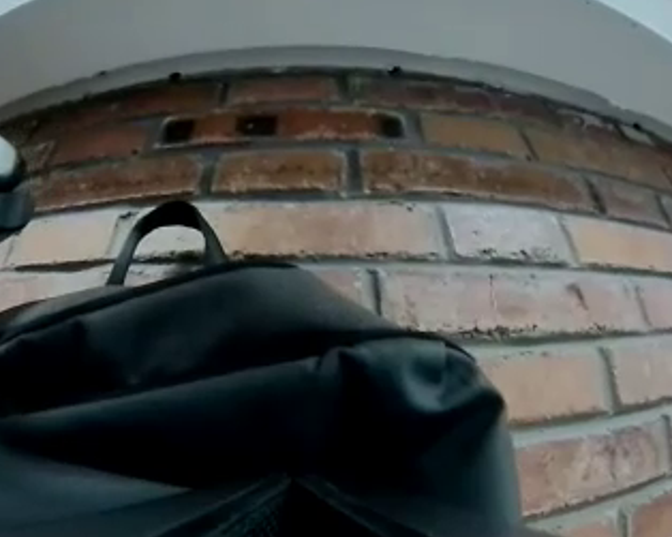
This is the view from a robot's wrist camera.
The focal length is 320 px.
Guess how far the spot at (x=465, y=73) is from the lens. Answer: 33.2 centimeters
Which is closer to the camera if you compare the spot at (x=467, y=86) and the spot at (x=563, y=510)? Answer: the spot at (x=563, y=510)
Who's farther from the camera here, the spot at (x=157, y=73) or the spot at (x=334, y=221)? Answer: the spot at (x=157, y=73)
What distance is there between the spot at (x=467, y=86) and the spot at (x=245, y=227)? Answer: 29.5 centimeters
